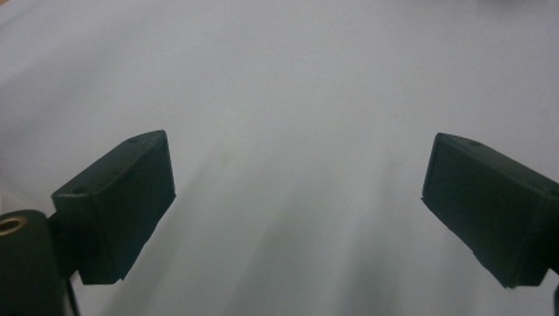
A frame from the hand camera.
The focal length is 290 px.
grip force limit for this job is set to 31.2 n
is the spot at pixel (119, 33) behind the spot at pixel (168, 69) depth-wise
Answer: Yes.
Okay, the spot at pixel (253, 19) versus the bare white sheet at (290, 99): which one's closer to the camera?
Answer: The bare white sheet at (290, 99).
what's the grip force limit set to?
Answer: 31.2 n
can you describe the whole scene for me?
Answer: two dark gripper fingers come in from the left and right edges, held apart. behind them is a mostly empty pale surface with some soft shadows. there's a blurry dark bit at the top right edge.
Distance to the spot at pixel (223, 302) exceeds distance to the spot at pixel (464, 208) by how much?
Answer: 0.041 metres.
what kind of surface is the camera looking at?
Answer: it's a plain, smooth surface that looks pale grey or white.
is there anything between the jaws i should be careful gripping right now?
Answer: no, nothing's between them
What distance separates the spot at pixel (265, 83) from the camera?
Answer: 0.187 metres.
